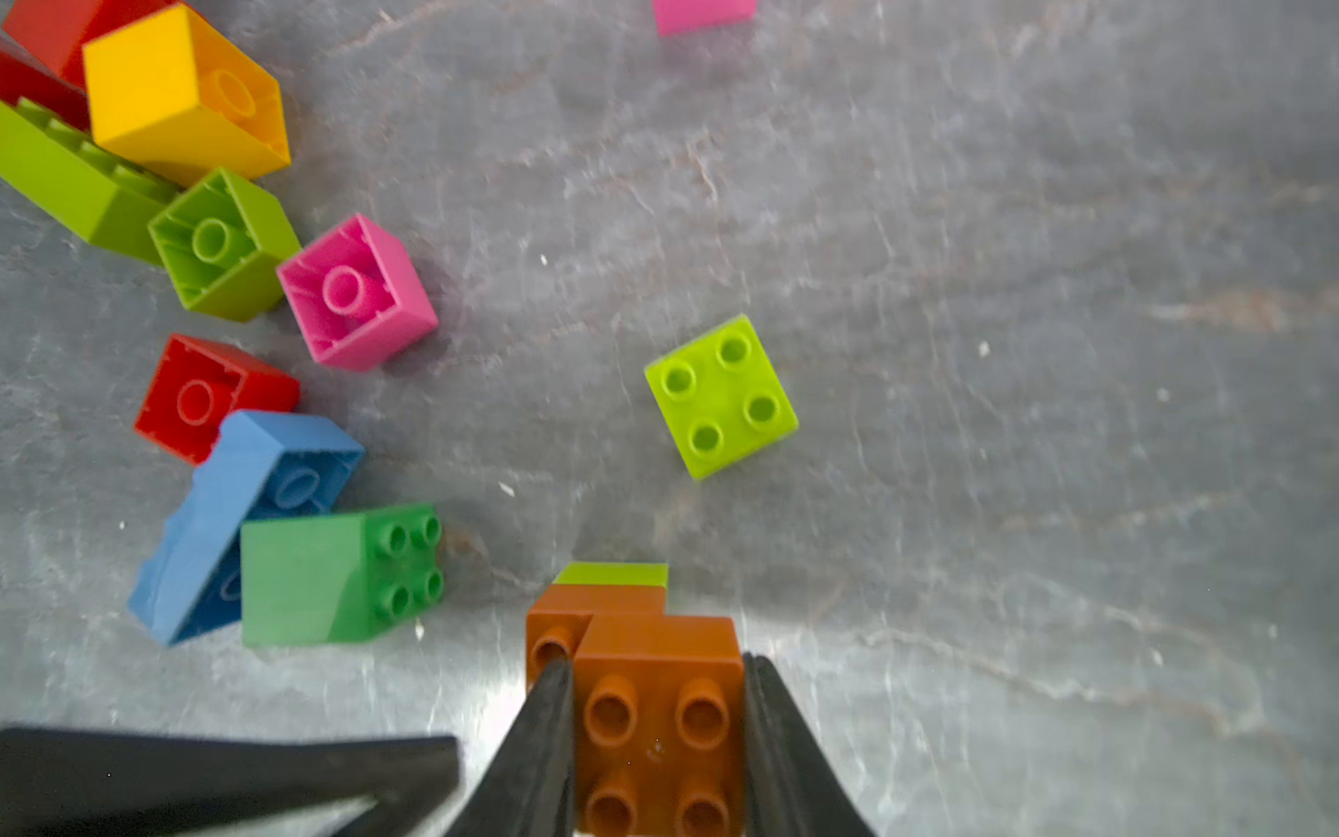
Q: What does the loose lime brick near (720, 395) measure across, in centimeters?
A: 3.2 centimeters
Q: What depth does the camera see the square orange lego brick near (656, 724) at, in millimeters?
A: 84 millimeters
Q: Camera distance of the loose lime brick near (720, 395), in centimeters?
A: 12.6 centimeters
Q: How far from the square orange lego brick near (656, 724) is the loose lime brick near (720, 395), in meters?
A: 0.073 meters
